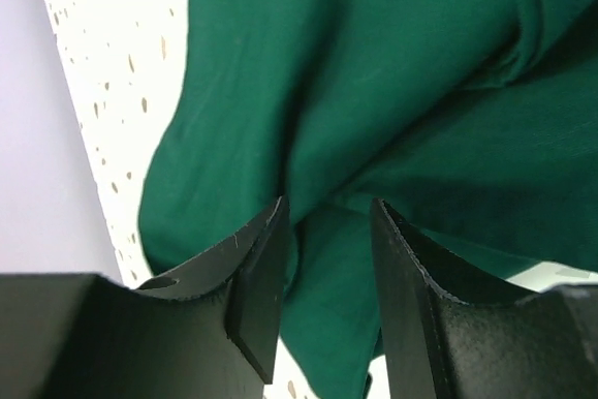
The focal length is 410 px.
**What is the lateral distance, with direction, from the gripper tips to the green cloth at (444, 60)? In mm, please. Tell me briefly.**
Roughly 32 millimeters right for the green cloth.

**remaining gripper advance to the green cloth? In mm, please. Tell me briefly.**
Around 11 millimeters forward.

